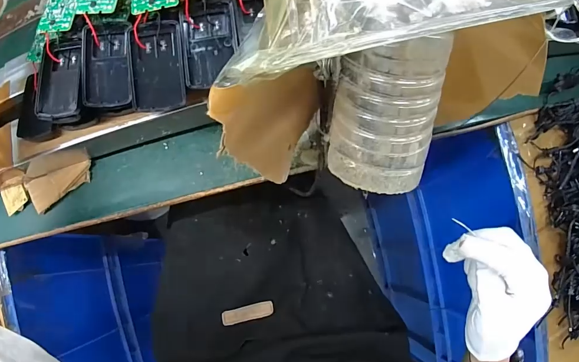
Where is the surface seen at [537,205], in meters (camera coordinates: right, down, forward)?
(0.307, 0.030, 0.368)

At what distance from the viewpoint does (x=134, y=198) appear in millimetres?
337

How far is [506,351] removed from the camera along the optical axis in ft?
0.80

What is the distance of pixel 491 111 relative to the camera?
372 millimetres

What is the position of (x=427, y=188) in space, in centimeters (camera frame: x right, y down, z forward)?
(26.7, 1.4, 66.1)

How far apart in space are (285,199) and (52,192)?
31.4cm

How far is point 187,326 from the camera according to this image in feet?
1.31

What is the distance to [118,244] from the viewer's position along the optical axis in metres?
0.74

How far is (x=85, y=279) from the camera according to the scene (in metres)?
0.57

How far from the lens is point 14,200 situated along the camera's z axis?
0.32 m

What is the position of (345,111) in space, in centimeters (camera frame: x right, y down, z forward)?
(3.2, -3.9, 20.0)

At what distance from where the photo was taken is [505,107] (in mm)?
374

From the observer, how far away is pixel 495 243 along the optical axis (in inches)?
9.19
